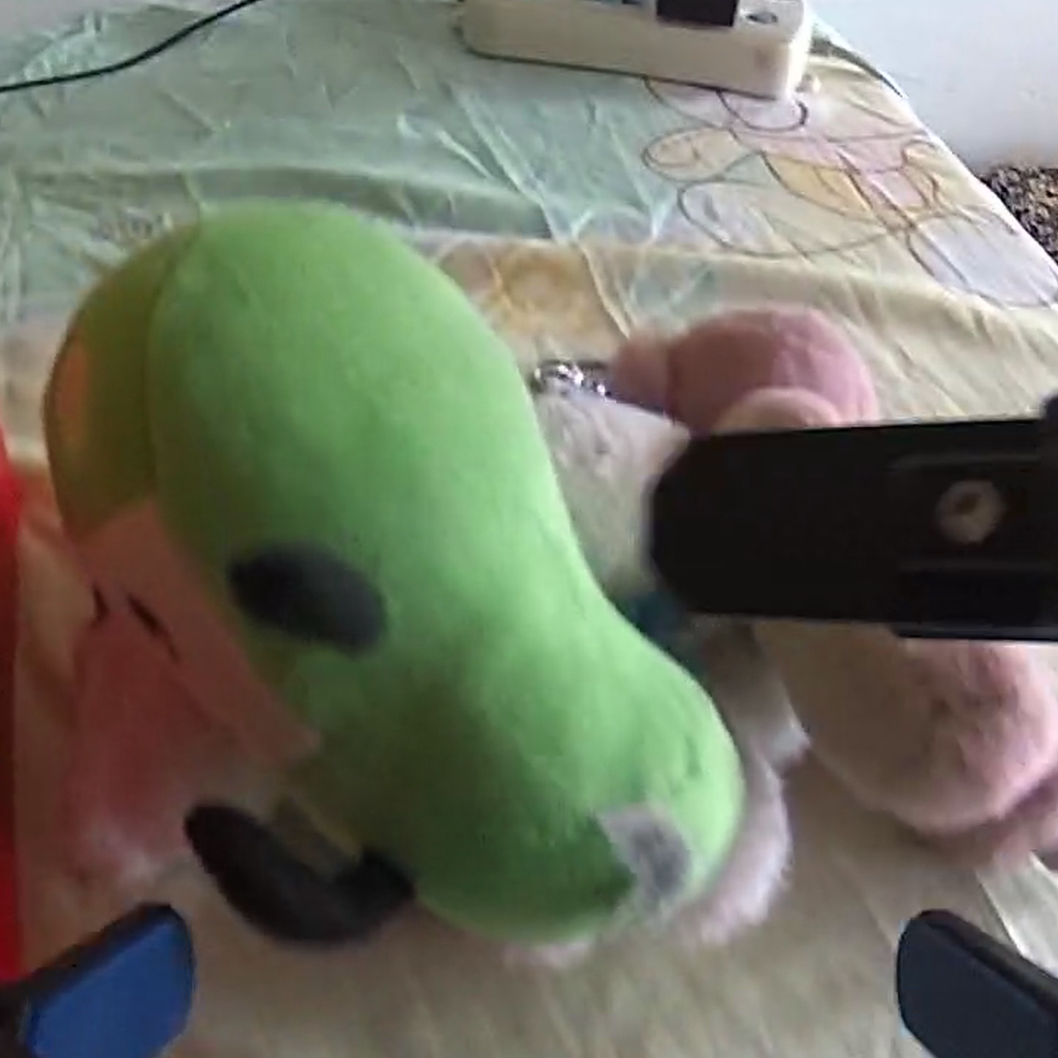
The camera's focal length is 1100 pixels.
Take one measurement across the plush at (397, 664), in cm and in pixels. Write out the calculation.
Real span: about 10.4 cm
Endpoints: (372, 225), (411, 901)
Span in the image = sqrt((411 - 372)^2 + (901 - 225)^2) = 677 px
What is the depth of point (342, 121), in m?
0.428
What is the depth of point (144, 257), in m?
0.146
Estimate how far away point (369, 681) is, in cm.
14.8
